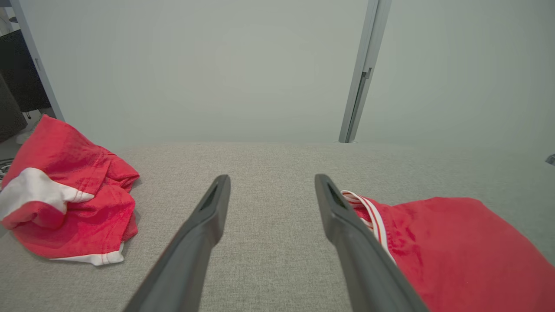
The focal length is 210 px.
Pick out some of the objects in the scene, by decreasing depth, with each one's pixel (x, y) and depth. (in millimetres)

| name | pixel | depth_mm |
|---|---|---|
| red cloth | [64, 194] | 211 |
| red cloth | [457, 254] | 196 |

